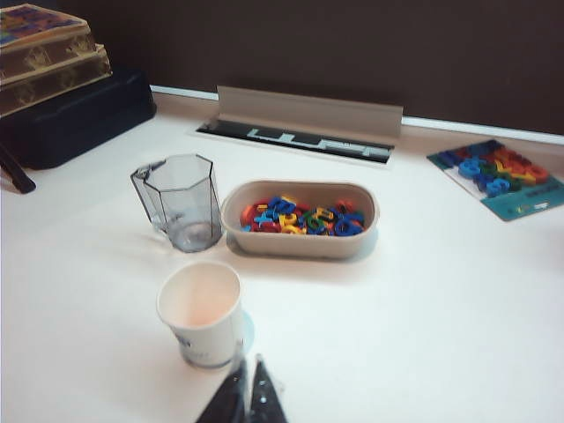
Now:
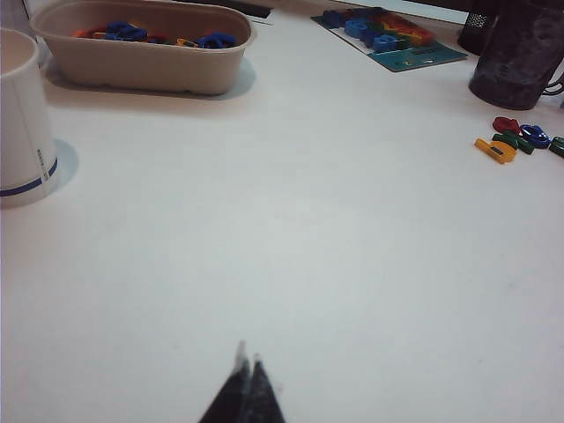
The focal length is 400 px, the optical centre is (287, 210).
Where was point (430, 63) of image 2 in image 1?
[543, 208]
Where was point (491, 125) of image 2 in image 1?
out of view
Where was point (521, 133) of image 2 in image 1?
out of view
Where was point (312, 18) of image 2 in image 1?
[427, 157]
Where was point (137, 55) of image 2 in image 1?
[292, 240]
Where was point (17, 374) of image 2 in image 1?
out of view
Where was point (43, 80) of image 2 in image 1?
[225, 249]
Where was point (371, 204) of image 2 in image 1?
[480, 384]
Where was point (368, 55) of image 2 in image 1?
[481, 200]
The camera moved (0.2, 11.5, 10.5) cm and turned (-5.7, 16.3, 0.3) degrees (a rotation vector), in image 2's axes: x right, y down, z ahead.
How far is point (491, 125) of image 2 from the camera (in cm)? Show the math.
Same point in image 1: out of view, so can't triangulate
Depth by eye ≈ 38.8 cm
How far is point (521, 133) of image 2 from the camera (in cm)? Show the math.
Same point in image 1: out of view, so can't triangulate
Depth by eye ≈ 37.4 cm
